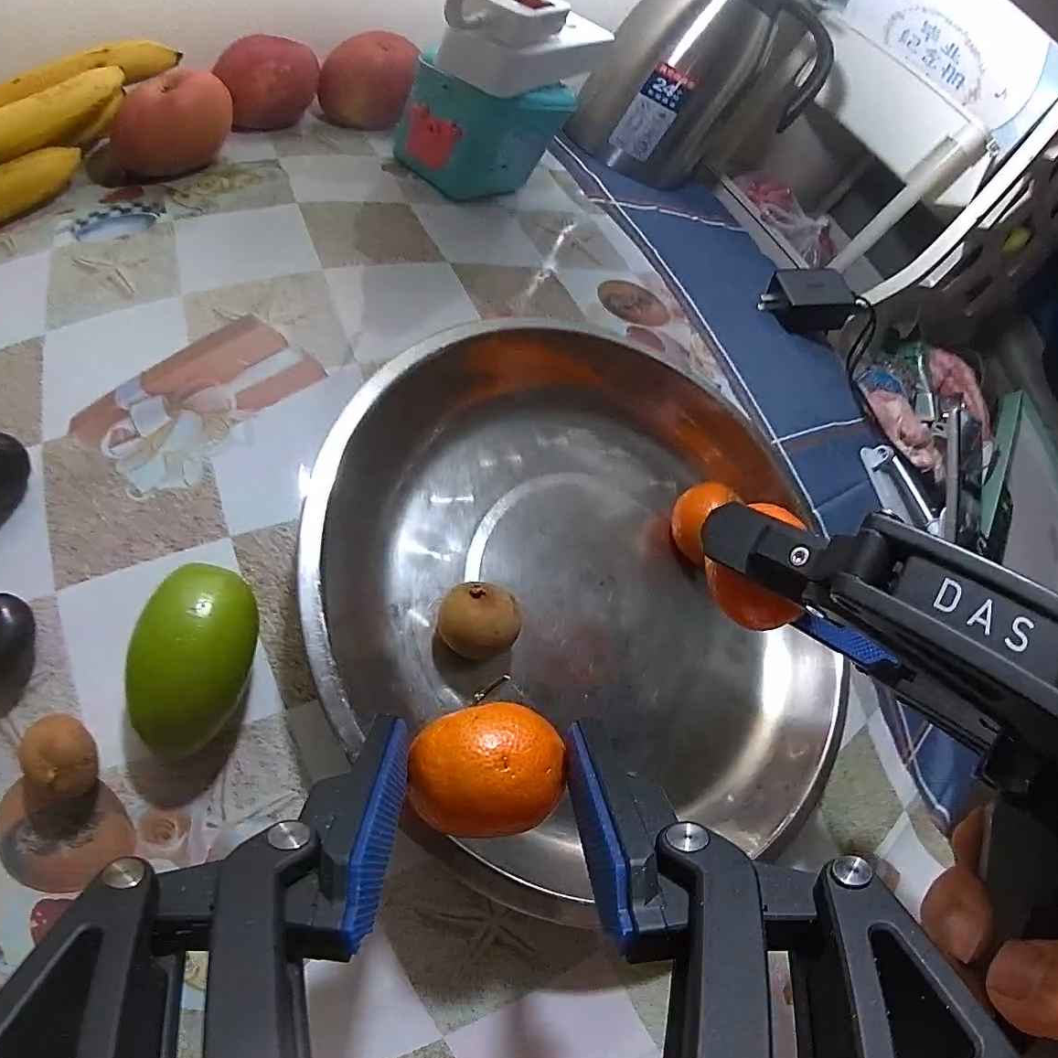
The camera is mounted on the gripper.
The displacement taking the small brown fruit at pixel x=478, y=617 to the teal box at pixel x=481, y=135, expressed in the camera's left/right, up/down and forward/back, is 0.1 centimeters right, 25.9 centimeters up and 6.4 centimeters forward.
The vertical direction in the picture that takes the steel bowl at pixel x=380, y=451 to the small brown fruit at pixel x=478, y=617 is down.
